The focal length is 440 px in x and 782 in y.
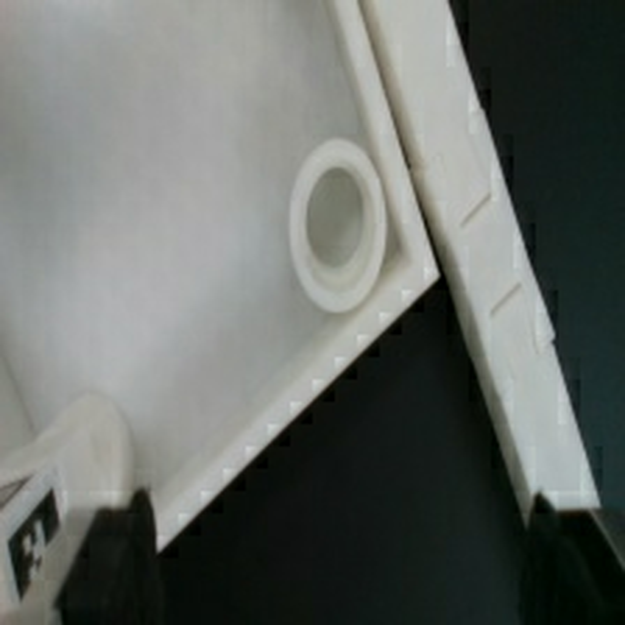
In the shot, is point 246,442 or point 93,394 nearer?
point 246,442

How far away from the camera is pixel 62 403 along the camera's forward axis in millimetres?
184

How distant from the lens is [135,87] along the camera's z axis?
170 millimetres

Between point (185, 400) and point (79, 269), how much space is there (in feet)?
0.17

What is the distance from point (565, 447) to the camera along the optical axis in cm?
15.4

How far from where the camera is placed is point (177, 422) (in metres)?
0.18

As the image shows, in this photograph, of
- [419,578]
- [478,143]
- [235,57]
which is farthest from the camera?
[419,578]

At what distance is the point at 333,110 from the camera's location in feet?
0.56

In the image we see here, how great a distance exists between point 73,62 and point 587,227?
0.20 meters

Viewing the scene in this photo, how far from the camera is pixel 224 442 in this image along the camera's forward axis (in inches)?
6.66

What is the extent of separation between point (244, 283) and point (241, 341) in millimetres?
14

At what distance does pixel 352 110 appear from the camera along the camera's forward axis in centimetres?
16.9

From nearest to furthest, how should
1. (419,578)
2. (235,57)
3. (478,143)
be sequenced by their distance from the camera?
(478,143), (235,57), (419,578)

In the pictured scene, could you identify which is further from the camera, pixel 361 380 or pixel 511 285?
pixel 361 380

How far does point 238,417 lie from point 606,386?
15.0 cm

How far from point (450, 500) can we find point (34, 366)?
0.577 feet

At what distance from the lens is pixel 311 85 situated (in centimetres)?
16.8

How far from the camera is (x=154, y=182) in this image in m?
0.17

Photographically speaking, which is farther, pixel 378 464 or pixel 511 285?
pixel 378 464

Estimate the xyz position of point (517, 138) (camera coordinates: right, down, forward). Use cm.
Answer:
(7.7, -3.7, 17.0)

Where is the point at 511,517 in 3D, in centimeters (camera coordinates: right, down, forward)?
(8.2, 5.0, 18.6)

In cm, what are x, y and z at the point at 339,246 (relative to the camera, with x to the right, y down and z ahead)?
(0.9, -1.4, 17.4)

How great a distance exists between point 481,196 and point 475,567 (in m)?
0.09
